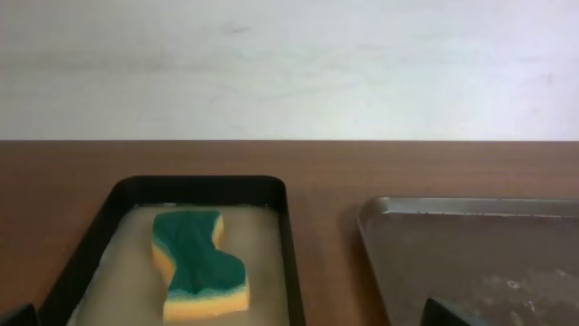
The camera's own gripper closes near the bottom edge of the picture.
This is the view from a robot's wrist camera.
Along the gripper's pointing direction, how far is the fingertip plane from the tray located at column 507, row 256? Looks like 0.23 m.
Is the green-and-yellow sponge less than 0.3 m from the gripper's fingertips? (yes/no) Yes
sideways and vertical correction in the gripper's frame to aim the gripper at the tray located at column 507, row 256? Move 0.26 m to the right and 0.15 m down.
